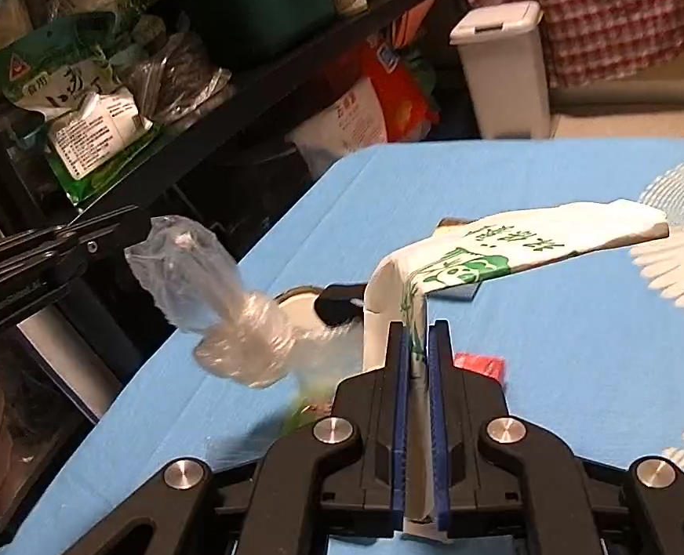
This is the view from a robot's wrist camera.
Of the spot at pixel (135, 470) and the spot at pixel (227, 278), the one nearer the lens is the spot at pixel (227, 278).
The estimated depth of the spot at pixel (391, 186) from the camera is 55.4 cm.
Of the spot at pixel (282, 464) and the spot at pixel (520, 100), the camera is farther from the spot at pixel (520, 100).
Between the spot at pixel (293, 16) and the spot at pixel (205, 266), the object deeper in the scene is the spot at pixel (293, 16).
